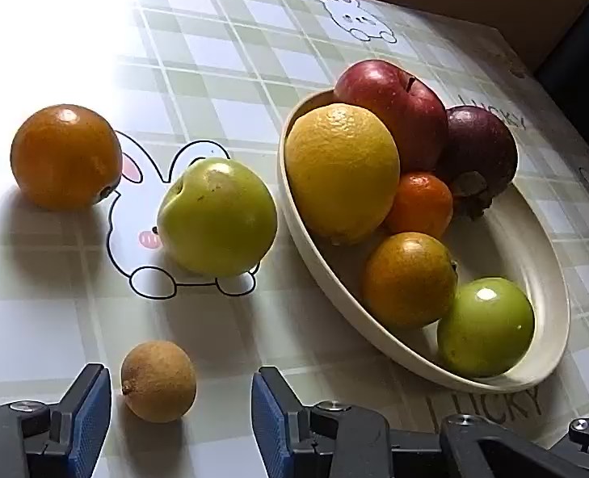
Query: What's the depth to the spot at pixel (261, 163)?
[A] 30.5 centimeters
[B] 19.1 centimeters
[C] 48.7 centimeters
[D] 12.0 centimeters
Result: [A]
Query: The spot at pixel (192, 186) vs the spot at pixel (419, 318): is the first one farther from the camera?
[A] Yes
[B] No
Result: [B]
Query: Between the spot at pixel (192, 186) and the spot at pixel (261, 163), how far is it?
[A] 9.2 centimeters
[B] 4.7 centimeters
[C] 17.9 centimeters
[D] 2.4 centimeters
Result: [A]
